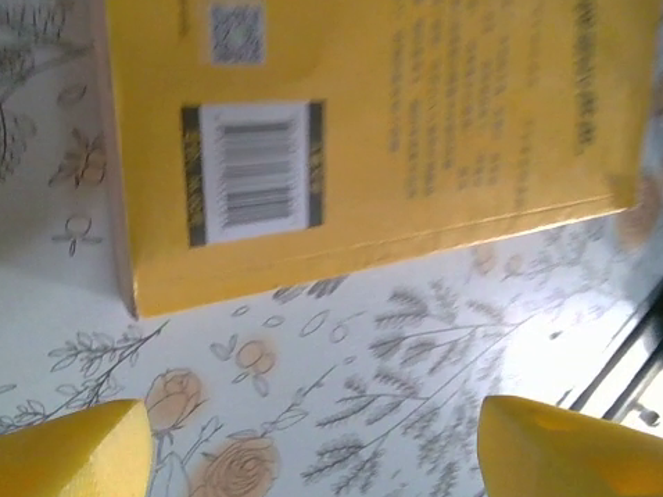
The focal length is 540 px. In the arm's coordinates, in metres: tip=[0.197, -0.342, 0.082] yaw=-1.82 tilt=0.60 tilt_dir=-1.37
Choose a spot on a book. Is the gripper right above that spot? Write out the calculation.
Book: pixel (357, 81)
Going straight down, the gripper lands at: (186, 307)
Offset right in the picture ≈ 0.046 m
Offset up in the picture ≈ 0.060 m
Picture right, in the arm's axes = (cos(yaw), sin(yaw)) = (cos(-1.82), sin(-1.82)) = (-0.247, -0.969)
Picture up, in the arm's axes = (-sin(yaw), cos(yaw)) = (0.969, -0.247)
Move = offset right × picture right + offset up × picture up = 0.046 × (-0.247, -0.969) + 0.060 × (0.969, -0.247) = (0.047, -0.059) m
Goal = tip + move = (0.197, -0.342) + (0.047, -0.059) = (0.244, -0.401) m
Length of the move = √(0.047² + (-0.059)²) = 0.075 m
Lined up (within 0.02 m)? 0.075 ≥ 0.02, so no
